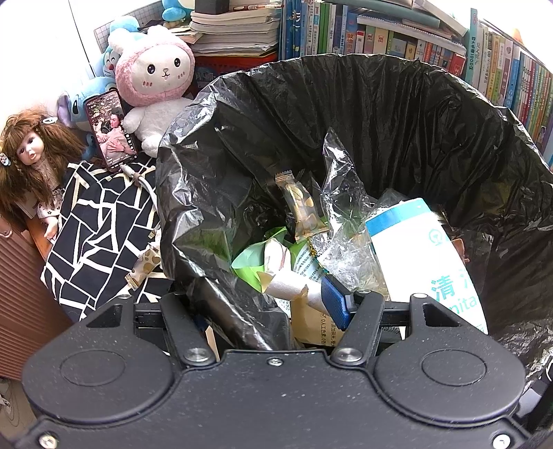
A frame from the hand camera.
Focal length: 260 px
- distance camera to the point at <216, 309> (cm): 8
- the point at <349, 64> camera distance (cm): 20
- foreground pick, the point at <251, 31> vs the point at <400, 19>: point at <400, 19>
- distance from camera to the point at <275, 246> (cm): 24
